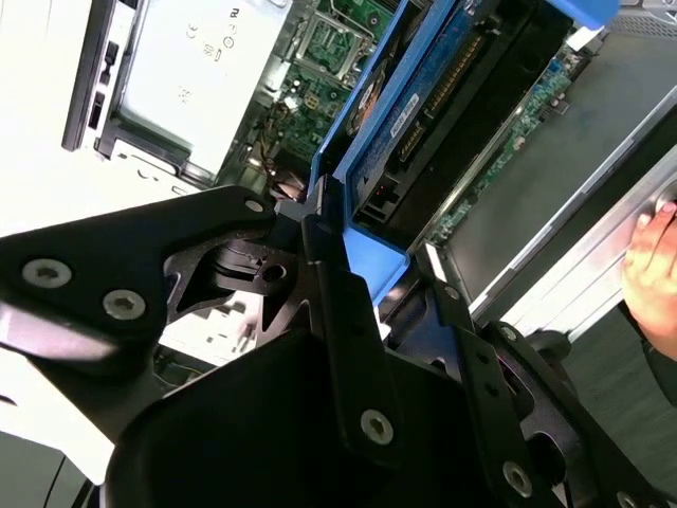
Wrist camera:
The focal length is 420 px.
Which one is closer up, pixel (x=624, y=330) or pixel (x=646, y=15)? -> Pixel (x=646, y=15).
What's the z-distance of pixel (x=105, y=51) from the camera (cm)? -> About 25 cm.
Pixel (x=31, y=115) vs pixel (x=323, y=56): is the first one nearer the camera? -> Yes.
i need the depth for pixel (x=167, y=165)
Use cm. -> About 29 cm.
What is the distance between pixel (x=646, y=15) and pixel (x=31, y=115), measured point to point (cm)? -> About 43 cm.
How far off is pixel (x=624, y=330) from pixel (x=564, y=302) (cm)? -> About 118 cm.
Tell me how far into the scene pixel (x=564, y=302) sits, measured from the camera. Use cm. -> About 56 cm.
Any idea how far pixel (x=167, y=165) is from pixel (x=323, y=56) (cm)? -> About 19 cm.
